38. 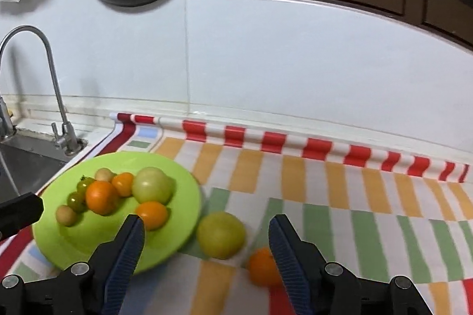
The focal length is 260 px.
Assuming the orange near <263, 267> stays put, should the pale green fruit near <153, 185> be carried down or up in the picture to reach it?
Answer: down
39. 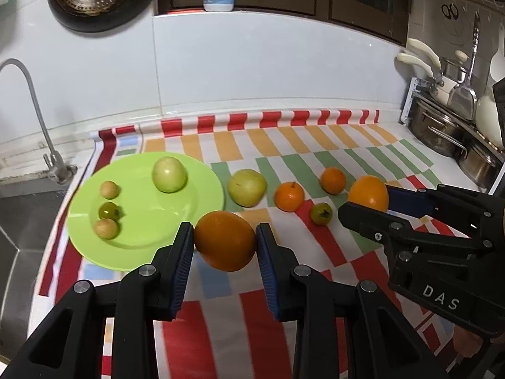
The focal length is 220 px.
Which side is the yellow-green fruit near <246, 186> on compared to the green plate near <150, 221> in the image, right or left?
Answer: right
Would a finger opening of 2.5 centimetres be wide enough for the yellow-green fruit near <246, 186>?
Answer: Nope.
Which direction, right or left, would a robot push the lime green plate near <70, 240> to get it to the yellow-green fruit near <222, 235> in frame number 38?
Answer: right
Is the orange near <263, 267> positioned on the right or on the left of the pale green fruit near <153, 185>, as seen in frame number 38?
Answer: right
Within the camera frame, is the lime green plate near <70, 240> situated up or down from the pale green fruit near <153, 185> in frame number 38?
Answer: down
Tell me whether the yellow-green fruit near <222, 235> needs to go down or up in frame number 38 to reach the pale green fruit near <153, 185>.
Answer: up
